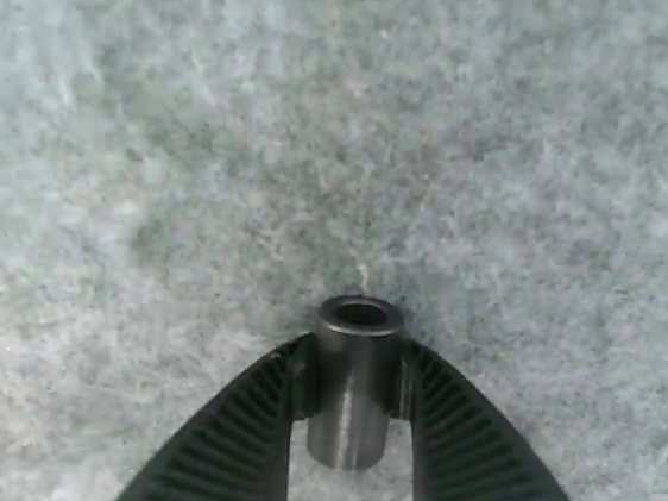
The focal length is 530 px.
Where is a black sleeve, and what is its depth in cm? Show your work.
Location: (353, 398)
Opposite edges: (354, 470), (368, 298)
Size in pixels = sqrt((368 - 354)^2 + (470 - 298)^2) = 173 px
Actual size ≈ 3.8 cm
Distance from the camera = focal length * actual size / size in pixels = 530 * 3.8 / 173 = 11.6 cm
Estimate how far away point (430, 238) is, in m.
0.12
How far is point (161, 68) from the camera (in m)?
0.11
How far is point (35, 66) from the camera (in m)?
0.11
